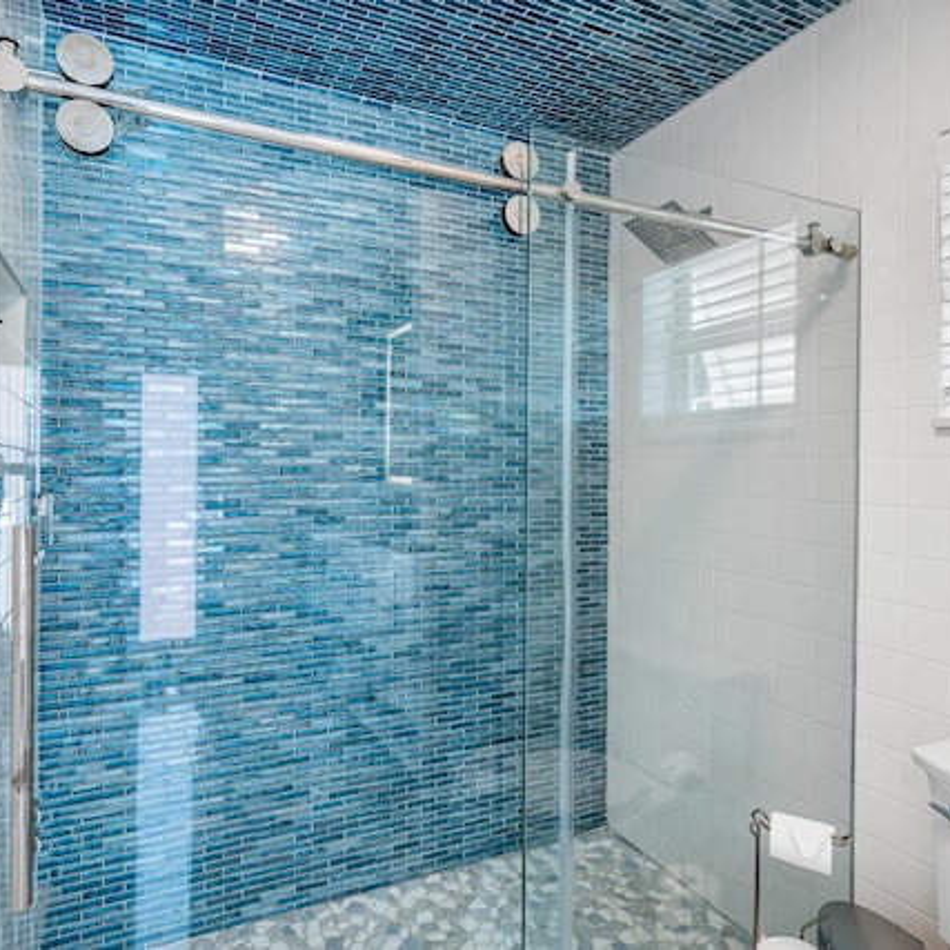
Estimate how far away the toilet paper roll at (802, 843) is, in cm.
143.9
